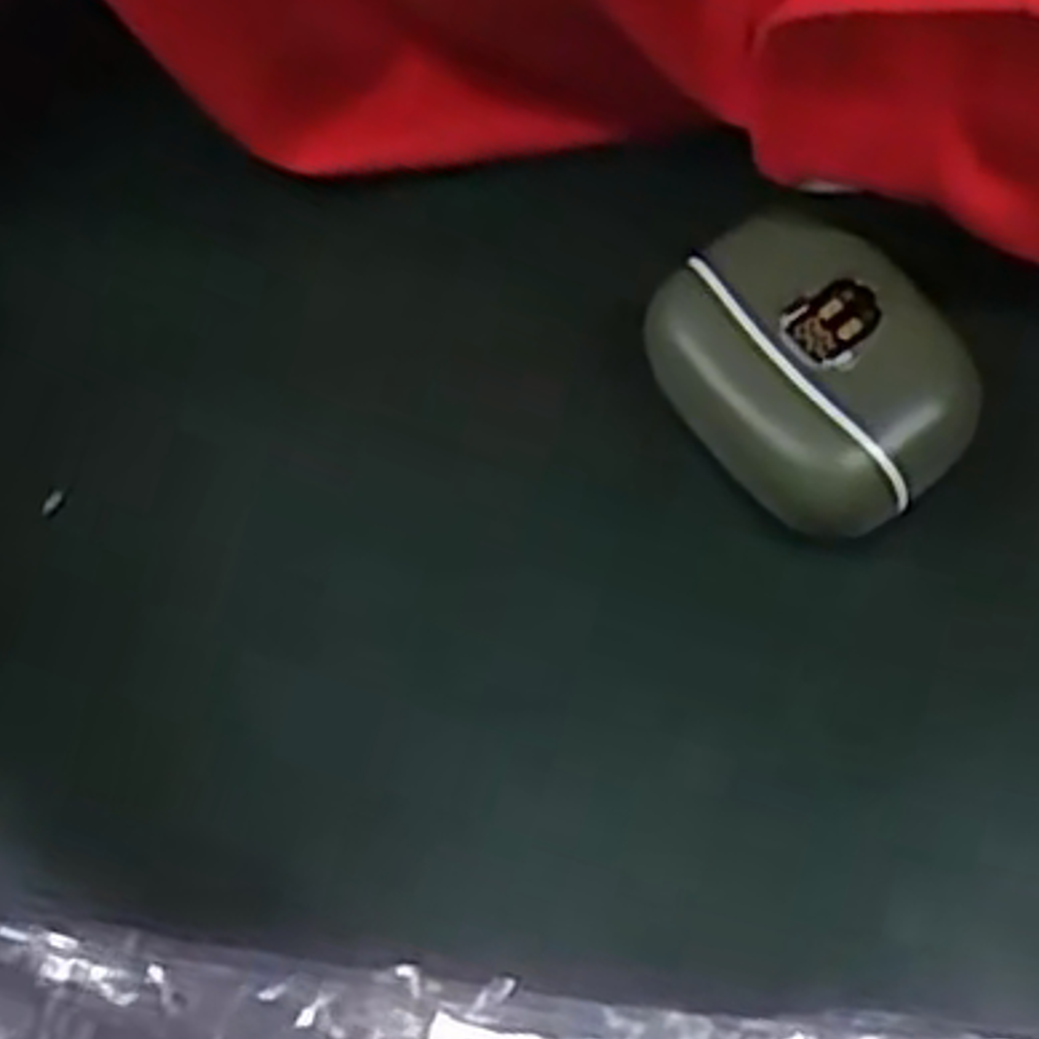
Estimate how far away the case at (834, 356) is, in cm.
30.8
